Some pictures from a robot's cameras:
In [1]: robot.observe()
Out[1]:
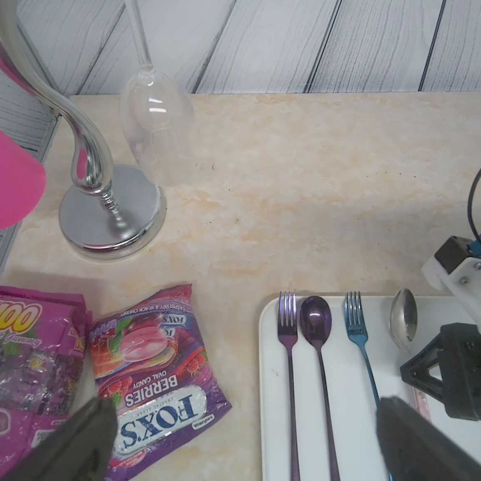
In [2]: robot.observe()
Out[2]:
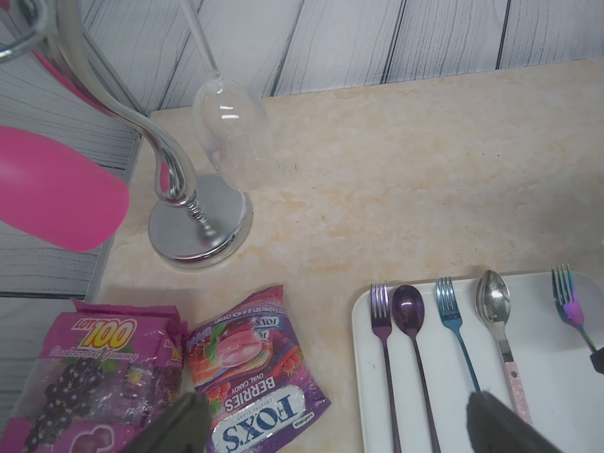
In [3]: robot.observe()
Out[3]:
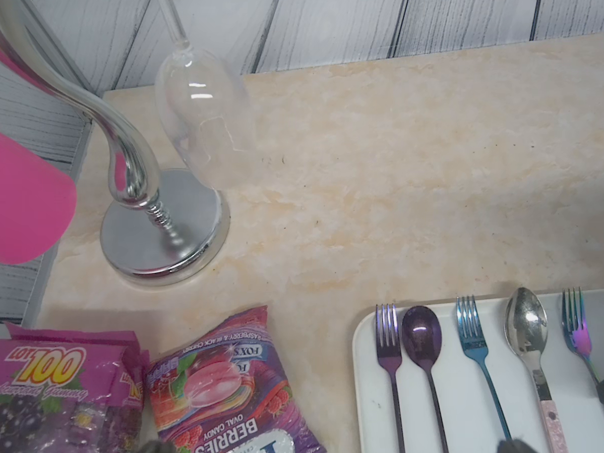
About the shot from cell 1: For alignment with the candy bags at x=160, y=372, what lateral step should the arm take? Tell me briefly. Looks like 0.078 m left.
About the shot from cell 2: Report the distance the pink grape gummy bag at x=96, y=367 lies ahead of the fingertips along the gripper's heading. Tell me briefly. Around 0.124 m forward.
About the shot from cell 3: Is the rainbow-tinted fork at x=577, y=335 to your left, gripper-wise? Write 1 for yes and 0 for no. 0
